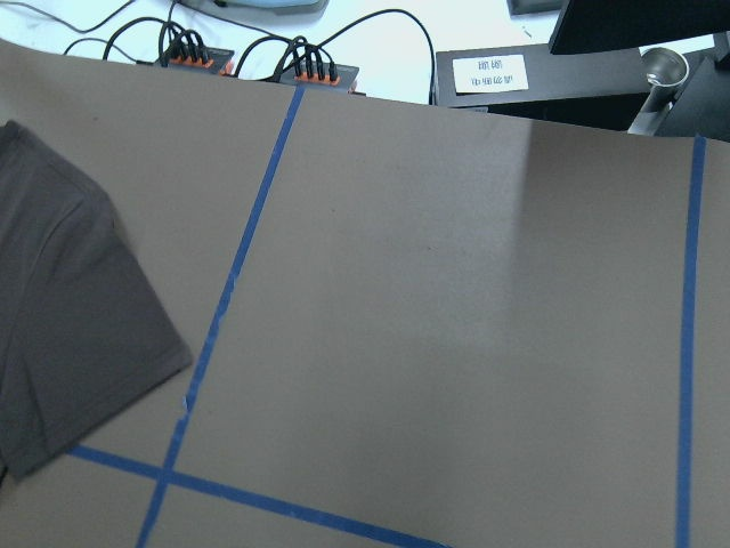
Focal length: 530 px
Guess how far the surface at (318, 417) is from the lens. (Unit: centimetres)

about 44.4 centimetres

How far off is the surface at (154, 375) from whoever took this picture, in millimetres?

about 469 millimetres

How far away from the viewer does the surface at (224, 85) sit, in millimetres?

about 582 millimetres

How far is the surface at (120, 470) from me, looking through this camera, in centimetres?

about 44.1 centimetres

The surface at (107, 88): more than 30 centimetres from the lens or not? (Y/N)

Y

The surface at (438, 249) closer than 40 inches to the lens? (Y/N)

Y

